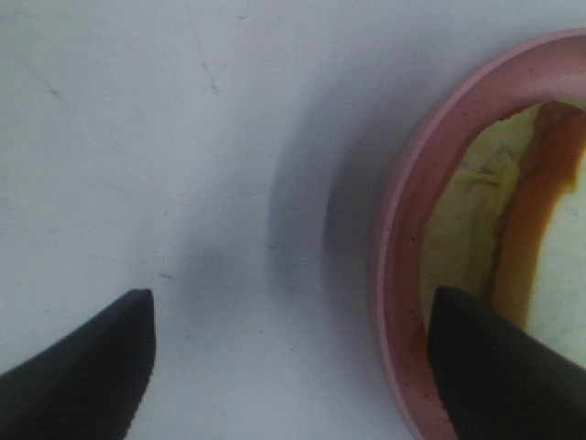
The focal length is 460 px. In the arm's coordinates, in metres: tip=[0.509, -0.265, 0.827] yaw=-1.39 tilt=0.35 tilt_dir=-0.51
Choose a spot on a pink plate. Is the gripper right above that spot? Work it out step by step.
Pink plate: at (544, 69)
Where the gripper would land: (247, 257)
Gap right in the picture ≈ 0.125 m
Gap up in the picture ≈ 0.082 m
Picture right, in the arm's axes = (cos(yaw), sin(yaw)) = (cos(-1.39), sin(-1.39)) = (0.180, -0.984)
Picture up, in the arm's axes = (-sin(yaw), cos(yaw)) = (0.984, 0.180)
Move = gap right * picture right + gap up * picture up = 0.125 * (0.180, -0.984) + 0.082 * (0.984, 0.180) = (0.103, -0.108) m
Target = tip + move = (0.509, -0.265) + (0.103, -0.108) = (0.612, -0.373) m
Length of the move = sqrt(0.103^2 + (-0.108)^2) = 0.149 m
Lined up (within 0.02 m)? 0.149 >= 0.02, so no
